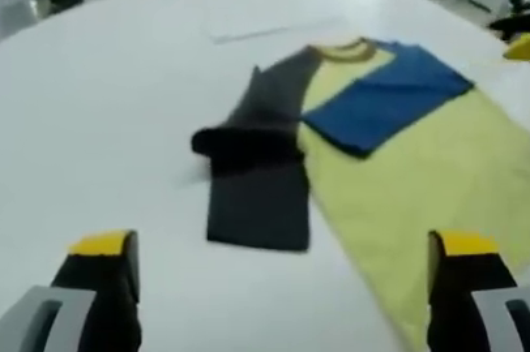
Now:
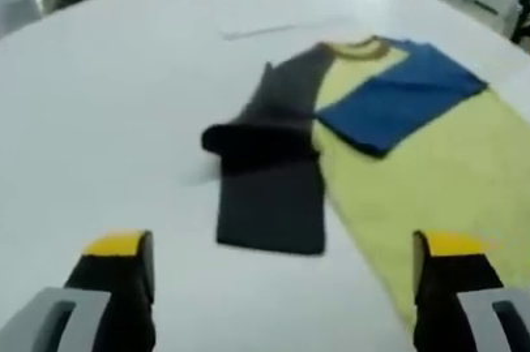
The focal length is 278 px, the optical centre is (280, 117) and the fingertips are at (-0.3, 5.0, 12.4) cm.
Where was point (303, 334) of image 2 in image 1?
[290, 328]
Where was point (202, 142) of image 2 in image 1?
[192, 145]
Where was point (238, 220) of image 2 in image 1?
[228, 220]
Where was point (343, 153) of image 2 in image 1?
[328, 153]
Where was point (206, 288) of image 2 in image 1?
[197, 285]
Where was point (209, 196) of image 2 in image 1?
[199, 196]
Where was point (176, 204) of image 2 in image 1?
[168, 205]
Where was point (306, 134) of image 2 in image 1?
[291, 136]
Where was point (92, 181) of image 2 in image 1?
[85, 185]
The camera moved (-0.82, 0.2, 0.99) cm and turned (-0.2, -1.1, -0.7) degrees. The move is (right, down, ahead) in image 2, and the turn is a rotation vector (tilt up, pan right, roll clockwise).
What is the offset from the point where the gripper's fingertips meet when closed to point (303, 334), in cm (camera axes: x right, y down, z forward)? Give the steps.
Match in image 1: (290, 328)
Lens distortion: too large to triangulate
Depth by eye ≈ 14.4 cm
Right of the camera ≈ 1.6 cm
Down from the camera ≈ 14.5 cm
Offset = (right, down, depth) − fingertips = (1.6, 14.5, 14.4) − (-0.3, 5.0, 12.4) = (1.9, 9.5, 2.0) cm
Would the fingertips close on that exact spot? no
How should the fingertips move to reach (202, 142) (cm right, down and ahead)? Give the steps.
Match in image 1: (192, 145)
Lens distortion: small
With the camera's turn undone = (192, 145) rotated by (0.2, 1.1, 0.7) degrees = (198, 143)
Disparity in x = 198 − 202 = -4 px, too small to triangulate
Depth by eye ≈ 23.3 cm
Right of the camera ≈ -6.7 cm
Down from the camera ≈ 2.1 cm
Offset = (right, down, depth) − fingertips = (-6.7, 2.1, 23.3) − (-0.3, 5.0, 12.4) = (-6.4, -2.9, 10.9) cm
Would the fingertips close on that exact spot? no
